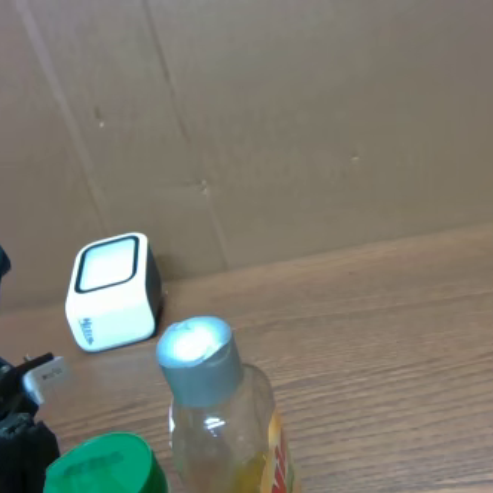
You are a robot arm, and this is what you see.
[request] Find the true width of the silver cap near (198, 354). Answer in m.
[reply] 0.029 m
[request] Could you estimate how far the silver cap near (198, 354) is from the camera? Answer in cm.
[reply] 18.3 cm
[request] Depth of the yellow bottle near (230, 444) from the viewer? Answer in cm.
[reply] 19.4 cm
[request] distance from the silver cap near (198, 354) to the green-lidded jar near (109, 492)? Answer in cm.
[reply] 10.8 cm
